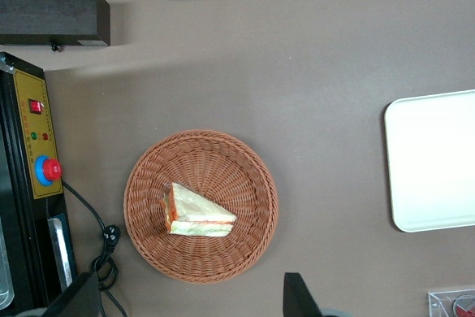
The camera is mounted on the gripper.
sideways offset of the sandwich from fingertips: left: 0.027 m
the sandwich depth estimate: 0.535 m
